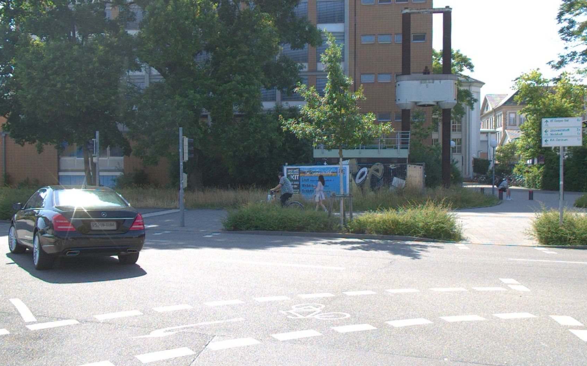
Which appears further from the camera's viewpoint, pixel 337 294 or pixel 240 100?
pixel 240 100

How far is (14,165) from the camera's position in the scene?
155 ft

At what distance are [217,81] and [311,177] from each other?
808cm

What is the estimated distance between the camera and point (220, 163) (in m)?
43.8

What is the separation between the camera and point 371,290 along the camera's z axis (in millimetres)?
8384

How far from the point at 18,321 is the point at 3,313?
0.62 meters

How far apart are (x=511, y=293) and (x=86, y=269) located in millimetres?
7264

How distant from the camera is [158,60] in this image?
92.3 ft

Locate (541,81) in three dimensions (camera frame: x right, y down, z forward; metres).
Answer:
(22.94, -8.95, 52.03)

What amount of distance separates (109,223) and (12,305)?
8.79 ft

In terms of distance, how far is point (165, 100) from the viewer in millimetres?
29167

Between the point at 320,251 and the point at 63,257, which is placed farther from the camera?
the point at 320,251

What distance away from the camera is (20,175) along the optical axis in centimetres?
4709

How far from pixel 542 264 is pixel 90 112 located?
25136 mm

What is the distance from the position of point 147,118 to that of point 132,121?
122 centimetres

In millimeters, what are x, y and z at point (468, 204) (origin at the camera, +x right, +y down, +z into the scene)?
(8190, 941, 26332)

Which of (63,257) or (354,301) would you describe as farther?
(63,257)

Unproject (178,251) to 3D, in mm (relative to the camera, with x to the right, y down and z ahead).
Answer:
(-2715, 1553, 13296)

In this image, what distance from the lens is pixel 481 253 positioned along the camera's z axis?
13345 millimetres

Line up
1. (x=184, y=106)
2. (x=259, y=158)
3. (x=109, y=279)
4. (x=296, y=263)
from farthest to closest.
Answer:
(x=259, y=158)
(x=184, y=106)
(x=296, y=263)
(x=109, y=279)

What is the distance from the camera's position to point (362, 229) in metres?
17.5

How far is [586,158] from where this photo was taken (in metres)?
44.0

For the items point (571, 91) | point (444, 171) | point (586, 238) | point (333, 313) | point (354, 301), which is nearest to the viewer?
point (333, 313)
